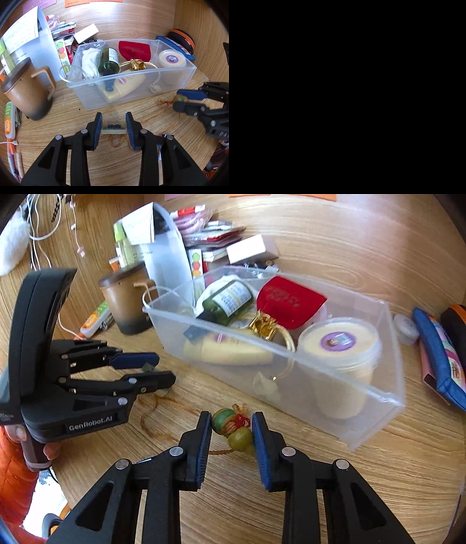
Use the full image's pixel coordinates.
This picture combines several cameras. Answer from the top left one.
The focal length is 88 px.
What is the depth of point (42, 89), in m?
0.132
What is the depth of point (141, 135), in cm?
7.3
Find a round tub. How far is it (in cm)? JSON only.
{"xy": [172, 58], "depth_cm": 15.3}
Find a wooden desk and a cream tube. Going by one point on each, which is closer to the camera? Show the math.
Wooden desk: pixel (114, 164), depth ≈ 9.8 cm
Cream tube: pixel (124, 87), depth ≈ 13.1 cm
Comparison: 9.8 < 13.1
Answer: wooden desk
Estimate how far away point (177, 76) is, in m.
0.140
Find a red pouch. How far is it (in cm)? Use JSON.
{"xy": [134, 50], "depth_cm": 17.4}
